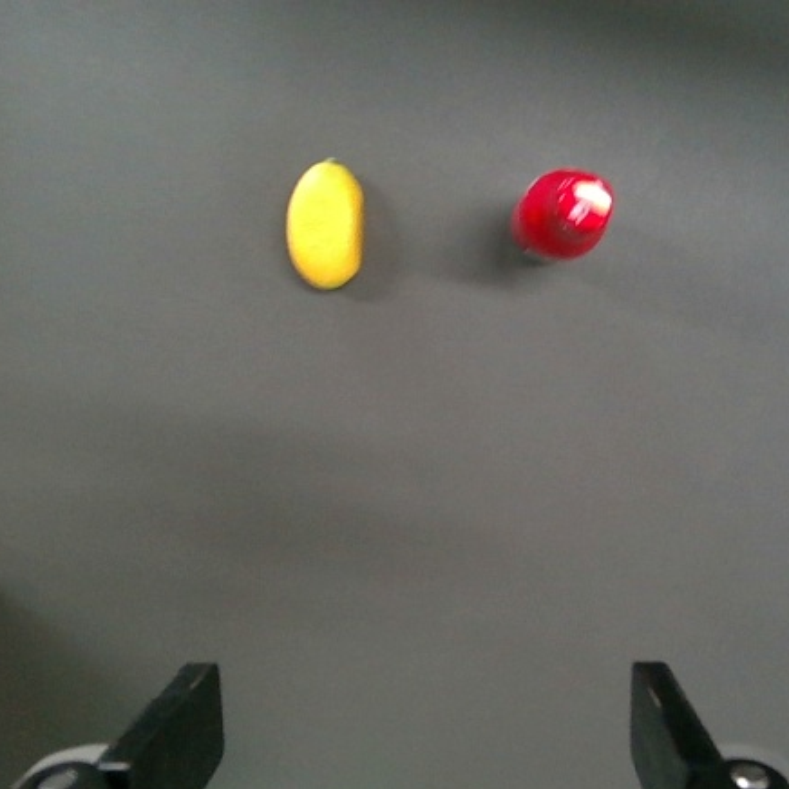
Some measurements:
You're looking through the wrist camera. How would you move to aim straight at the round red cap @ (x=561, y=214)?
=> Right: 5.7 cm / up: 13.6 cm
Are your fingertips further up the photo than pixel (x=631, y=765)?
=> Yes
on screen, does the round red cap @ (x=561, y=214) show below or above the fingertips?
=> Above
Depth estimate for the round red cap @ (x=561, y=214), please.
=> 33.9 cm
